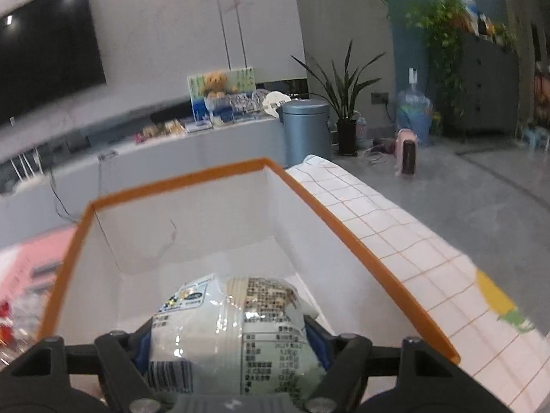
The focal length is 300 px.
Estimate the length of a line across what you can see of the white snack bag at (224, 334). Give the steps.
True size: about 5.2 cm
Edge pixels: (151, 328), (309, 342)
Size in the image = sqrt((309 - 151)^2 + (342 - 328)^2) = 159 px
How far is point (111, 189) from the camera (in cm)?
145.7
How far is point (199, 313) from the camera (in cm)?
9.4
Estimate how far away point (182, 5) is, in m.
1.220
